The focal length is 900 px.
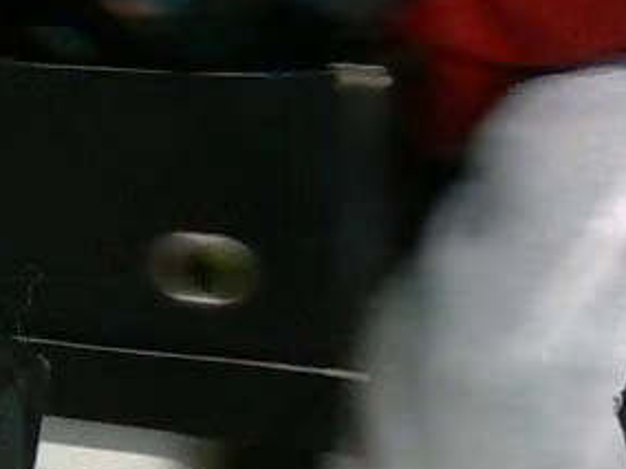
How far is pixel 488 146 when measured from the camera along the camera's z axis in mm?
324

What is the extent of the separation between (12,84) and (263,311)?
9.9 centimetres

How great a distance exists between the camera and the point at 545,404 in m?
0.246

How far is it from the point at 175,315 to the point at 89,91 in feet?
0.241

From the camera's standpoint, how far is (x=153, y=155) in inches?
10.25

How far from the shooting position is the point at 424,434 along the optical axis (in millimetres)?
280

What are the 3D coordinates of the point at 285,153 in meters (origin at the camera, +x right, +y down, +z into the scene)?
(-0.008, -0.022, 0.255)

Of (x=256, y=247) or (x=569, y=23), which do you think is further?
(x=569, y=23)

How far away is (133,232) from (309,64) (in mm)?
72

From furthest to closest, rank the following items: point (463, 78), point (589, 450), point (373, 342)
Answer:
point (463, 78), point (373, 342), point (589, 450)

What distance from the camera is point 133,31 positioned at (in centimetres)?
24.4

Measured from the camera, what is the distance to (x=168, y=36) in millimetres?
244

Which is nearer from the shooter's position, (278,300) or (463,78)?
(278,300)

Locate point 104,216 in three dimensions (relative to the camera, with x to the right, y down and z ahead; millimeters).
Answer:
(-63, -5, 270)

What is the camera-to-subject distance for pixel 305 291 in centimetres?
27.1

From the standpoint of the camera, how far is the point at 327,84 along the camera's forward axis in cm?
24.9

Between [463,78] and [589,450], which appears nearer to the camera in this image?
[589,450]

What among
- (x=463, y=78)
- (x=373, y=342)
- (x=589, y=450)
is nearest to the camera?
(x=589, y=450)

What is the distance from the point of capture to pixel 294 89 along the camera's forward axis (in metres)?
0.249

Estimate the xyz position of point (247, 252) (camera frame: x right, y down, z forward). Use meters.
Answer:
(-0.020, 0.006, 0.268)

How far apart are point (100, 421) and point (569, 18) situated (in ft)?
0.736

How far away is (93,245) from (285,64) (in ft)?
0.265

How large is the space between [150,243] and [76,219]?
24 millimetres
